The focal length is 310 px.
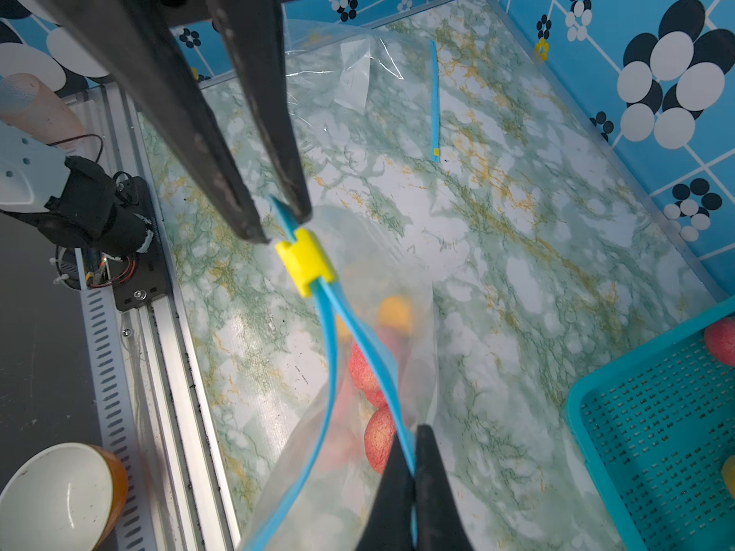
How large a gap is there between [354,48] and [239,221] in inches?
25.60

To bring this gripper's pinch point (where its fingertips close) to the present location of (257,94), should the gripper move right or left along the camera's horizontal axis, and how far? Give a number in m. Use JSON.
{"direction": "left", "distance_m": 0.036}

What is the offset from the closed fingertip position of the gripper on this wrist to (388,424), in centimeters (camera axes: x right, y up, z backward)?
(1.2, -9.1, -21.8)

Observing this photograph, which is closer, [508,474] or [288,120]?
[288,120]

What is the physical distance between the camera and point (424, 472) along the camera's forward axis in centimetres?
7.2

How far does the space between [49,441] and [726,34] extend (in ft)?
3.051

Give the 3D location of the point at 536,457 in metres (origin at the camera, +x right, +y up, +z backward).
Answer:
(0.216, -0.216, -0.374)

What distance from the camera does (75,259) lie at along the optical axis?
19.28 inches

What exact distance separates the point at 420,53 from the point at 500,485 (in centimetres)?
68.2

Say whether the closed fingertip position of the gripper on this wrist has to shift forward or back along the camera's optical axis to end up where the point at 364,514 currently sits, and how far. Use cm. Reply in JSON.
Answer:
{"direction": "forward", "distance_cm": 25.1}

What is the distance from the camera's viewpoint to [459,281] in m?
0.447

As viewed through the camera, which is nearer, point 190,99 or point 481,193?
point 190,99

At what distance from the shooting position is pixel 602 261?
439mm

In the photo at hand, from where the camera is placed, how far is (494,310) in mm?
430

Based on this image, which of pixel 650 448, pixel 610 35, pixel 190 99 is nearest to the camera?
pixel 190 99

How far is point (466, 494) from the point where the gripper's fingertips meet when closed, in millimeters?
358

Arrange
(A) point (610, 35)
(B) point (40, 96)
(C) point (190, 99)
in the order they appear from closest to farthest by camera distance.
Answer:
(C) point (190, 99), (A) point (610, 35), (B) point (40, 96)

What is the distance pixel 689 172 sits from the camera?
39.2 centimetres

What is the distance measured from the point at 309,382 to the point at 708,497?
515 millimetres

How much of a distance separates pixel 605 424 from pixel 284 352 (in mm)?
433

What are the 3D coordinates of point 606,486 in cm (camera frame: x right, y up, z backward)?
(23.2, -19.2, -27.8)

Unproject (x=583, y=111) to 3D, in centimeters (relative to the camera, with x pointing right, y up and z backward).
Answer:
(39.1, 27.8, -51.4)

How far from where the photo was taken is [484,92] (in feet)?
1.791

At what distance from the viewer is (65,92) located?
0.597m

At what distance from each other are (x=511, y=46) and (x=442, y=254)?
1.459 feet

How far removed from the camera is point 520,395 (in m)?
0.396
